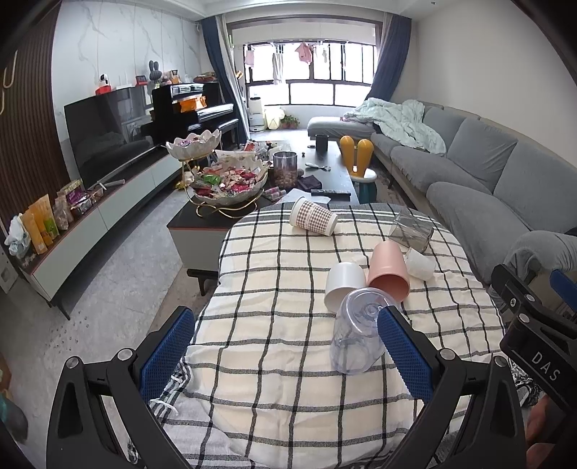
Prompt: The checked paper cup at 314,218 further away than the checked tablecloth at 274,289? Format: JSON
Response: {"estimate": true}

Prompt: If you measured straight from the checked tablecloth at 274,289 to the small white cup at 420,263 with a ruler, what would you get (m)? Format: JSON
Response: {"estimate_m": 0.276}

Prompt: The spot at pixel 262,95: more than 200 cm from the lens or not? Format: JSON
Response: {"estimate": true}

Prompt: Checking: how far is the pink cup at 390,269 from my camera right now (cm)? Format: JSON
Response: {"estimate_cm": 31.3}

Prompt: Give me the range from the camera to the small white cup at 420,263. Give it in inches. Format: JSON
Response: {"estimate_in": 14.1}

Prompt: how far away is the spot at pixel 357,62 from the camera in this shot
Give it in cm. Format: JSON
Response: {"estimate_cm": 318.4}

